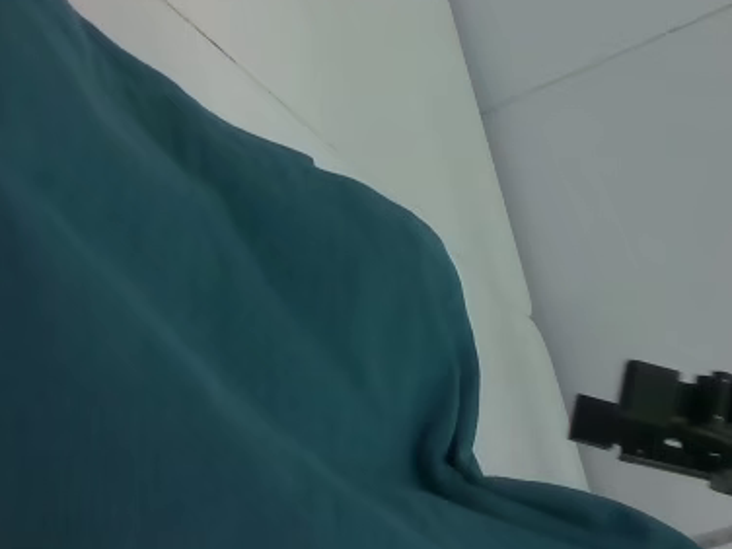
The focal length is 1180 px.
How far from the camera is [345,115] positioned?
0.623 metres

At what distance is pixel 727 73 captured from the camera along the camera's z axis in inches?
34.56

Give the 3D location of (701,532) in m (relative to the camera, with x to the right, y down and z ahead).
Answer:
(0.230, 0.177, 0.812)

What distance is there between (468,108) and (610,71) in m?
0.114

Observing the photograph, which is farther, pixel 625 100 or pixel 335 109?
pixel 625 100

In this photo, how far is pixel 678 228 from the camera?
86.9 cm

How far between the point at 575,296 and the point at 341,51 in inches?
12.71

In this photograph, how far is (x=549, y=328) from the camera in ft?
2.937

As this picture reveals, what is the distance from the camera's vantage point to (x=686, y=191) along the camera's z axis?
873 millimetres

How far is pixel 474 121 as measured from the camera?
0.934m

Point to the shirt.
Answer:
[183, 429]

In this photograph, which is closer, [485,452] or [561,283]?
[485,452]

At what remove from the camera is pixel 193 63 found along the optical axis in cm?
46.3

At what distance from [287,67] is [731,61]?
1.457 ft

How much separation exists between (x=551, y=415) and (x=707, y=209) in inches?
7.67

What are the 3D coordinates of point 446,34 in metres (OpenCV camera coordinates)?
(0.065, -0.195, 0.955)

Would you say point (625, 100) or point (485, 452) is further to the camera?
point (625, 100)

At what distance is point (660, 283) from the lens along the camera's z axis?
0.866 metres
